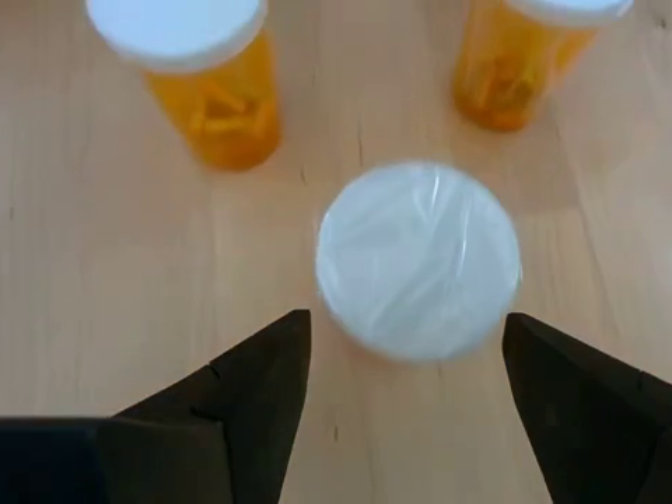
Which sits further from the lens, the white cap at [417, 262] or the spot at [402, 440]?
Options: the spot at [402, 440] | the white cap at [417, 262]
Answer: the spot at [402, 440]
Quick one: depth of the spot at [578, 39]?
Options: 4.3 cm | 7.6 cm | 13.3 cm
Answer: 13.3 cm
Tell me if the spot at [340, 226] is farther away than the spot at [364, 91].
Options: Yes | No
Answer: No
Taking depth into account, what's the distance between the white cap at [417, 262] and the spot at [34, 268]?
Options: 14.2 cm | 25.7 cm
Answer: 14.2 cm
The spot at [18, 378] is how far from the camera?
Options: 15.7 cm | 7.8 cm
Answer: 15.7 cm
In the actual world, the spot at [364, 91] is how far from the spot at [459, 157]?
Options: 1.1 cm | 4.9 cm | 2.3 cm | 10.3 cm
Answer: 4.9 cm
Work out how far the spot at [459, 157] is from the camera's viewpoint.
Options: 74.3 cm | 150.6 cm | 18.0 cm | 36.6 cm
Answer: 18.0 cm
